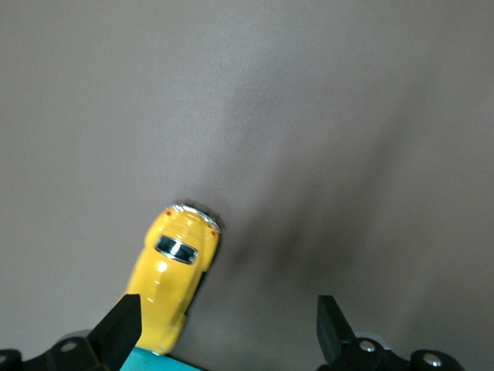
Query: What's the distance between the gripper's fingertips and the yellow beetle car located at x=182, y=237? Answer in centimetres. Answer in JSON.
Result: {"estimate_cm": 4.9}
